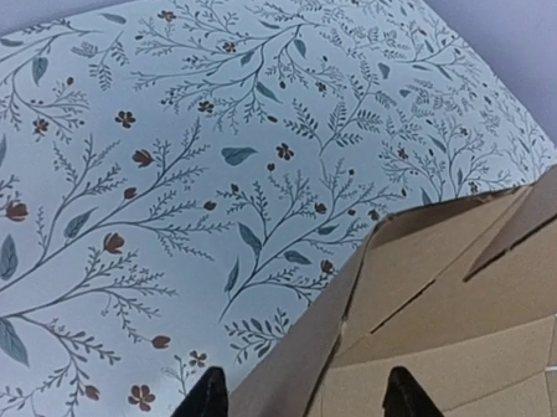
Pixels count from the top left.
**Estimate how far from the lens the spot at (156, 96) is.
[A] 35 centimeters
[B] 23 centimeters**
[A] 35 centimeters

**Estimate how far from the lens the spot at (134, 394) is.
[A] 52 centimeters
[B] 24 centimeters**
[B] 24 centimeters

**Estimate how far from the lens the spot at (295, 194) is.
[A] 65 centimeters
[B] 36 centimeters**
[B] 36 centimeters

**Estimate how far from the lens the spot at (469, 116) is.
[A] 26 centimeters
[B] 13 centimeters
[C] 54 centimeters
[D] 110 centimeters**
[C] 54 centimeters

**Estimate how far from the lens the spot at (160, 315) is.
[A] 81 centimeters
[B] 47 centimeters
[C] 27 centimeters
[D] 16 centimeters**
[C] 27 centimeters

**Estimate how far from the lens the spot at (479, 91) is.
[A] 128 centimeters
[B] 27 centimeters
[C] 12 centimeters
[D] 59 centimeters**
[D] 59 centimeters

